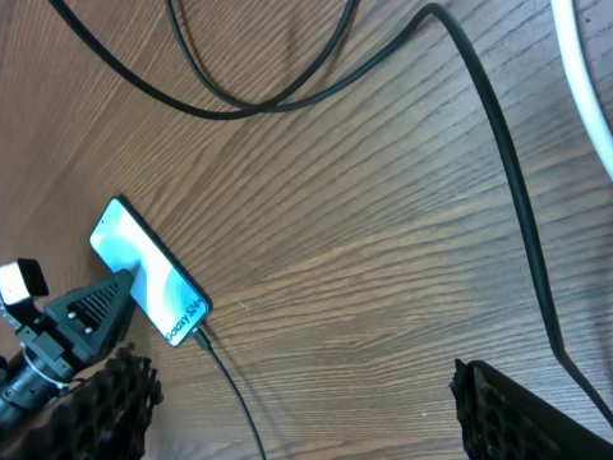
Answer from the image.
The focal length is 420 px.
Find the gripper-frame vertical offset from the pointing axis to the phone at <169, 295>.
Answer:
17.4 cm down
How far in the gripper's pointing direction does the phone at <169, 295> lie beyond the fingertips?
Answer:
29.3 cm
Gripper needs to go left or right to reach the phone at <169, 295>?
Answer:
left
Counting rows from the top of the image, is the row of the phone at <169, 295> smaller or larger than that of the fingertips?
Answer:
smaller
